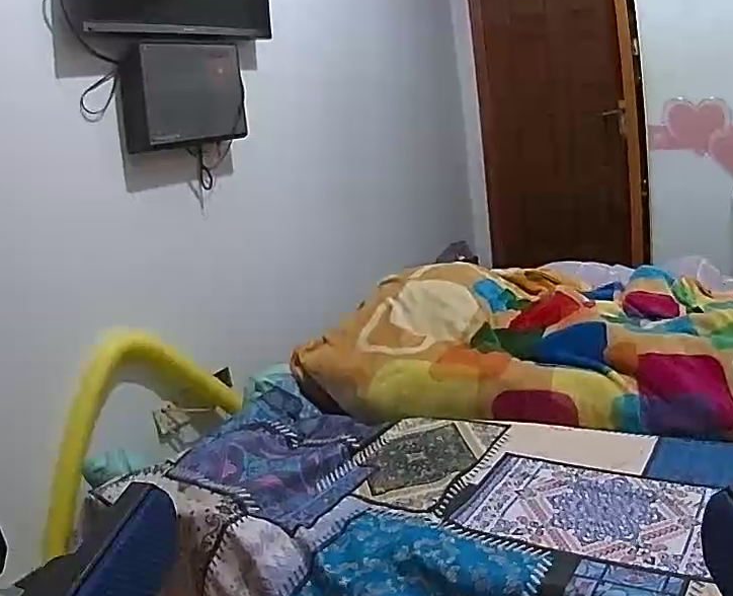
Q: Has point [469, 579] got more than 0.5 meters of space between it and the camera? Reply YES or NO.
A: YES.
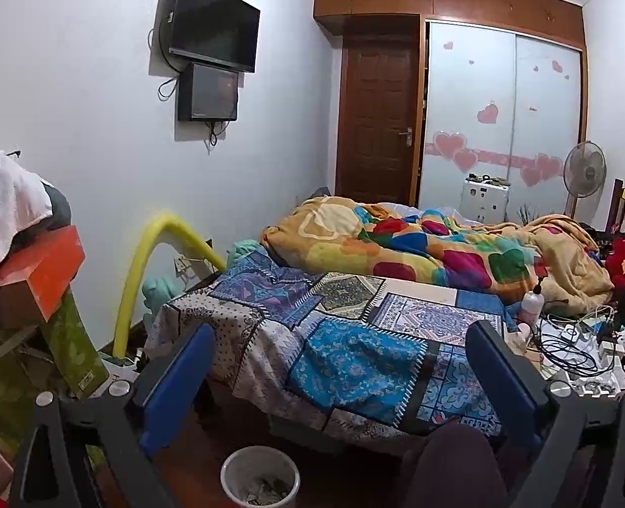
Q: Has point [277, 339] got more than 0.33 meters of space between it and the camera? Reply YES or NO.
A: YES.
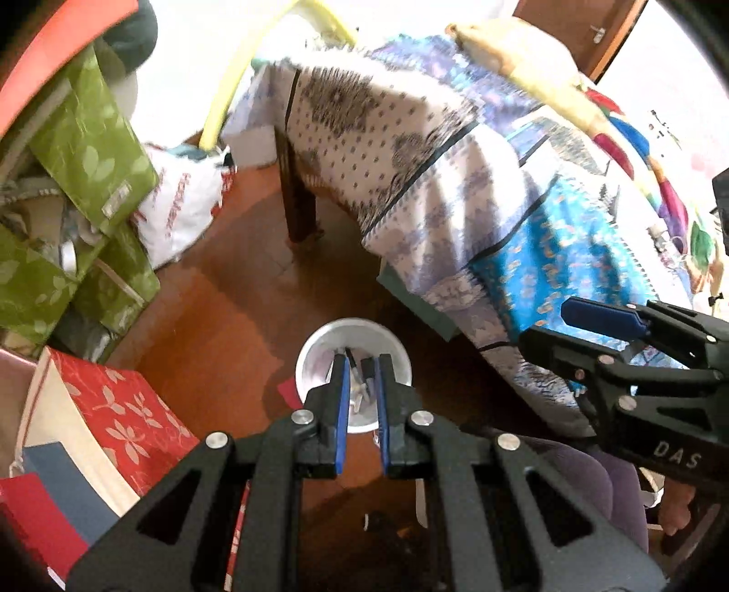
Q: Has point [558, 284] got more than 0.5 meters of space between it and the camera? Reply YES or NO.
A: NO.
